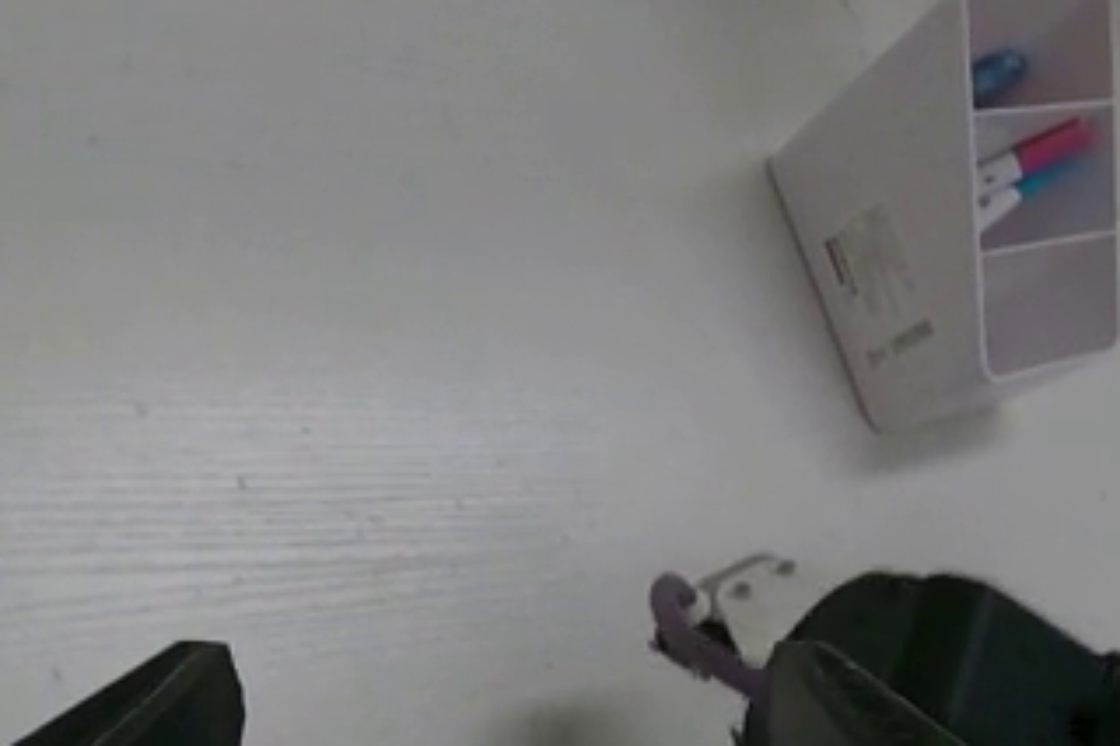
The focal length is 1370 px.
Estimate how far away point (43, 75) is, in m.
0.477
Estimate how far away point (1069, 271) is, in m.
0.592
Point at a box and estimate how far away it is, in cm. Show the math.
Location: (950, 316)
Opposite edges: (918, 25), (1052, 368)
Size in the image = √((1052 − 918)² + (368 − 25)²) = 368 px
Real size ≈ 15.3 cm
Depth = focal length × real size ÷ size in the image = 1370 × 15.3 ÷ 368 = 57.0 cm
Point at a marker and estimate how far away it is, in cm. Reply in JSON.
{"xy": [1051, 148], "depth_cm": 58.8}
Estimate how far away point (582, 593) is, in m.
0.519
